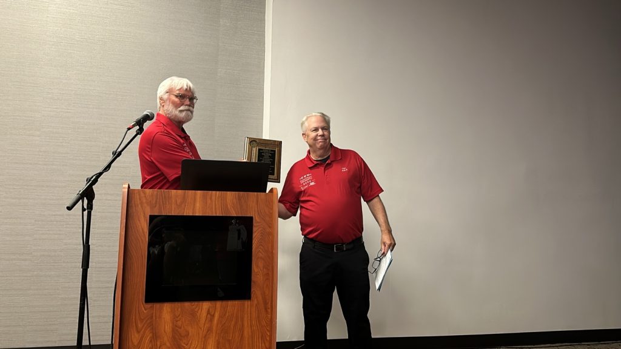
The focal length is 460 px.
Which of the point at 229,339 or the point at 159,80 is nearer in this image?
the point at 229,339

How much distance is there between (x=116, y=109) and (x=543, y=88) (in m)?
3.65

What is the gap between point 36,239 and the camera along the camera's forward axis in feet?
9.84

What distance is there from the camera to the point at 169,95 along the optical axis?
7.72ft

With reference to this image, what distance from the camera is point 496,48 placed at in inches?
162

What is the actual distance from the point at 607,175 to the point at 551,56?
1226 millimetres

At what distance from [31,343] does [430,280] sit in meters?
2.86

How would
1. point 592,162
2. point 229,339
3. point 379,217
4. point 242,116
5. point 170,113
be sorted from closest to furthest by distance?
point 229,339
point 170,113
point 379,217
point 242,116
point 592,162

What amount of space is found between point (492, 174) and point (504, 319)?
1.21 metres

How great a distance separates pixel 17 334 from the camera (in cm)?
291

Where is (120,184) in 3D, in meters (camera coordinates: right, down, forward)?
(-1.32, 0.07, 3.18)

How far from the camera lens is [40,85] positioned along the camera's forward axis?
3105 millimetres

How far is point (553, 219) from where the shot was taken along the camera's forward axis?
4066 mm

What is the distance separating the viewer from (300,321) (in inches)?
130

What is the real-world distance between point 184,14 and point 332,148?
1583 millimetres

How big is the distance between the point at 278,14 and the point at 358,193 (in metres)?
1.56

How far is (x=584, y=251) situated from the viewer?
410 cm

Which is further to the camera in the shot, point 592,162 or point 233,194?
point 592,162

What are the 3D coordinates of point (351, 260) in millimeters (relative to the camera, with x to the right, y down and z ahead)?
(249, 522, 2785)

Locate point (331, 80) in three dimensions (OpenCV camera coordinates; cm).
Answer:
(17, -74, 361)

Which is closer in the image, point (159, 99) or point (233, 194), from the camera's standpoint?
point (233, 194)

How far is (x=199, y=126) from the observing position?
340cm

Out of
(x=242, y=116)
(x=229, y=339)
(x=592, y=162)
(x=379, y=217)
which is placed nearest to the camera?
(x=229, y=339)
